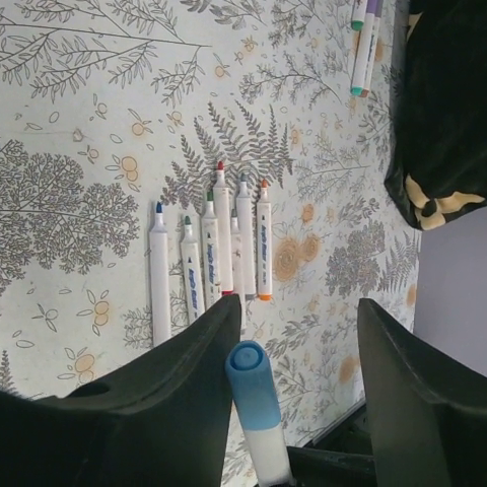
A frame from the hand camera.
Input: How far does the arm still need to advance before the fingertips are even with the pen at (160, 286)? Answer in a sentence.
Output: In the gripper's forward direction, the gap from the tips to the pen at (160, 286) measures 9.7 centimetres.
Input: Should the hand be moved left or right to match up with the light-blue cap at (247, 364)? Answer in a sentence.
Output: Aligning the TCP with the light-blue cap at (247, 364) requires a shift to the left.
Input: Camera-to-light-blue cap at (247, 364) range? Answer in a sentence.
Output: The range from the camera to the light-blue cap at (247, 364) is 11.9 centimetres.
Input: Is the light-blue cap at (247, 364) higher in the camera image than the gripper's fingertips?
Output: No.
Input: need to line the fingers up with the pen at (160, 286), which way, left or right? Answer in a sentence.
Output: The pen at (160, 286) is positioned to the gripper's left.
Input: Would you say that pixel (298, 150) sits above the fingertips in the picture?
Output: Yes.
